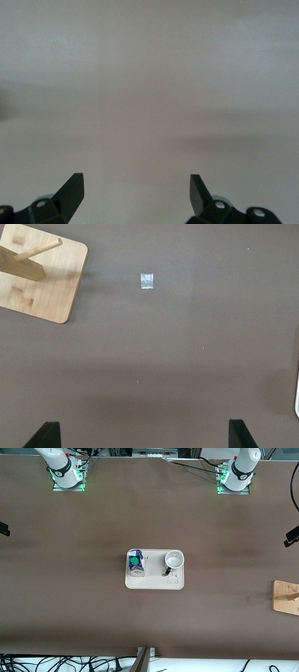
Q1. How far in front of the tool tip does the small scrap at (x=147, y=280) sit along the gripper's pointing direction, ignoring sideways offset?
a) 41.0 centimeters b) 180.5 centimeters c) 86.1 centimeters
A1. a

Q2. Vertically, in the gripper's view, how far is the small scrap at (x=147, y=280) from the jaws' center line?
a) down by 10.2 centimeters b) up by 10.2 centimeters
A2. b

